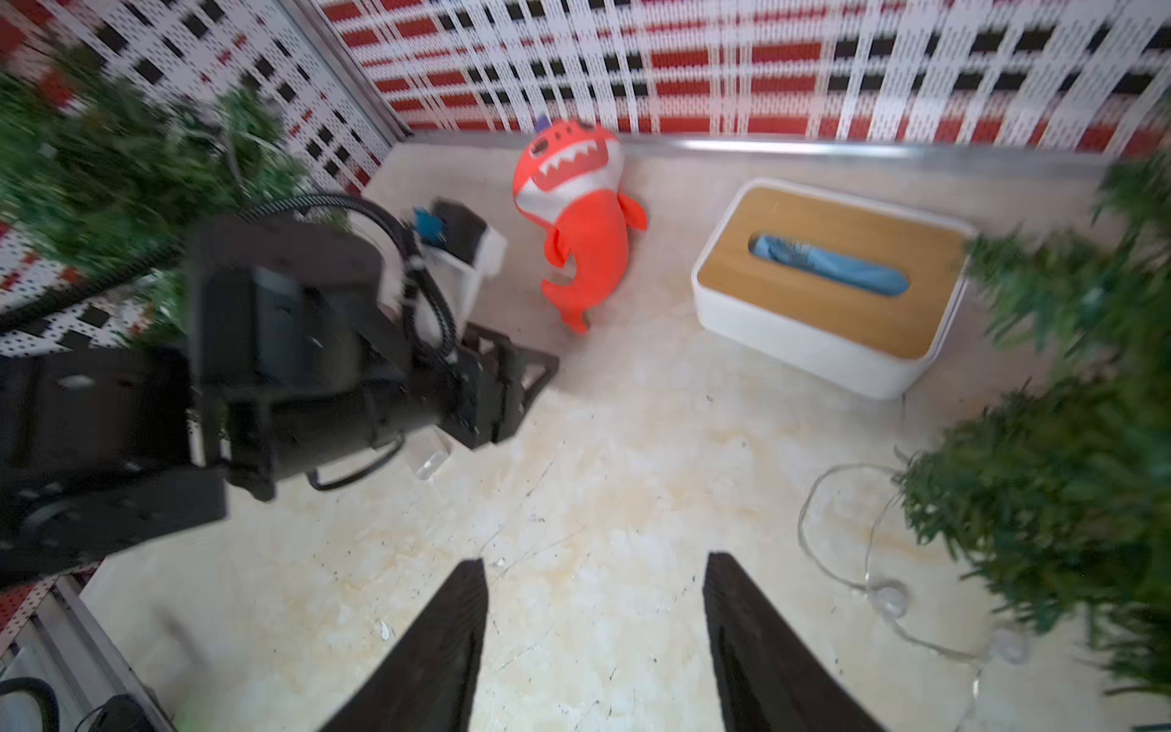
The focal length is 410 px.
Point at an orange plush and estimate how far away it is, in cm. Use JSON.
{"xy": [567, 176], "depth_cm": 41.3}
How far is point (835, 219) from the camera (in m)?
0.338
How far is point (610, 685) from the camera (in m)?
0.298
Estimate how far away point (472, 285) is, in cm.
27.2
